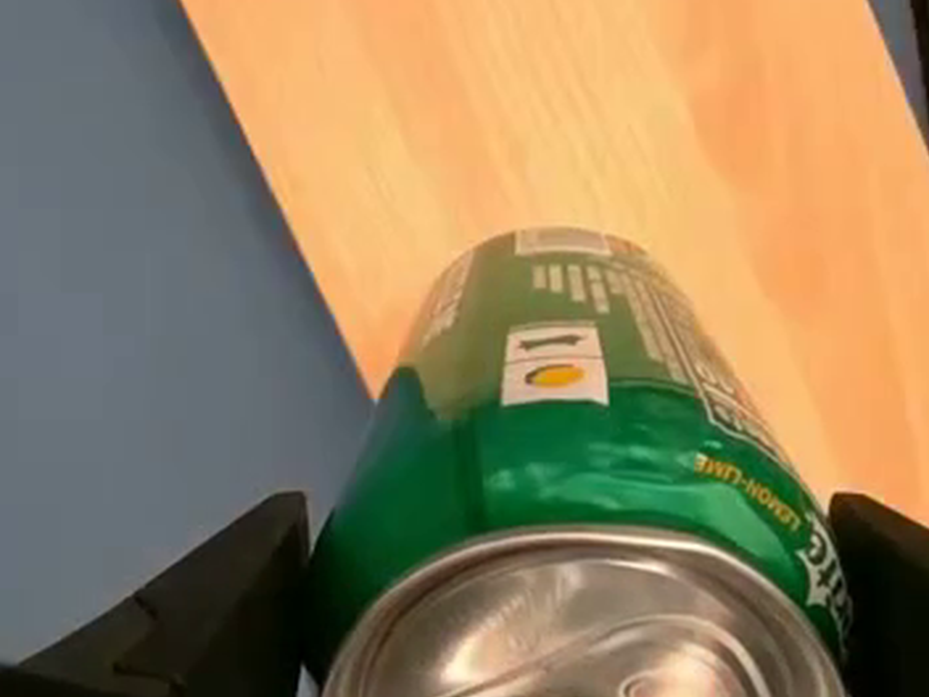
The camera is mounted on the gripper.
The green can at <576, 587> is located 33 mm from the end effector's fingertips.
